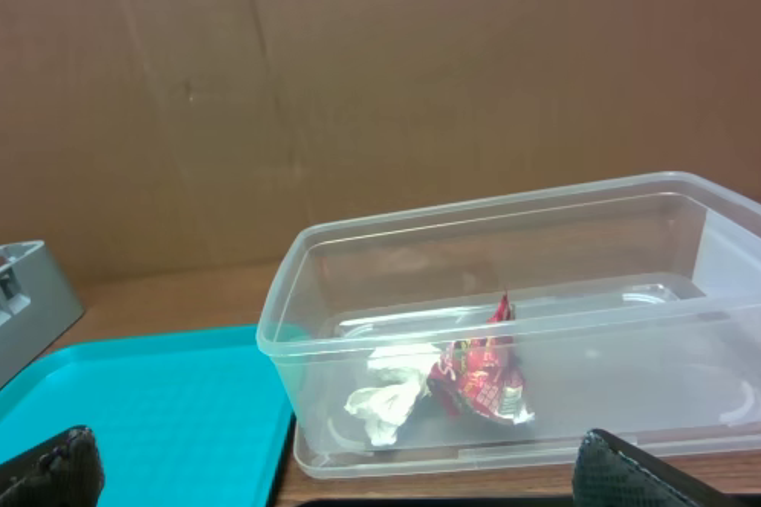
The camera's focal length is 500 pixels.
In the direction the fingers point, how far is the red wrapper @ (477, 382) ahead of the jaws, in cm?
Approx. 15.9 cm.
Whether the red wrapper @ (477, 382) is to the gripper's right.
Yes
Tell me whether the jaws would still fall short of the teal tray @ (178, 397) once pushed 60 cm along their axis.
No
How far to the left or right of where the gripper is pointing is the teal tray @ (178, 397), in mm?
From here, 138 mm to the left.
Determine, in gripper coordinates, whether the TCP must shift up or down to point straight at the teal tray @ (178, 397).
For pointing at the teal tray @ (178, 397), the required vertical shift in the gripper frame is down.
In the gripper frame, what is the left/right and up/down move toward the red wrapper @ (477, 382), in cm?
Move the gripper 8.0 cm to the right and 10.3 cm down.
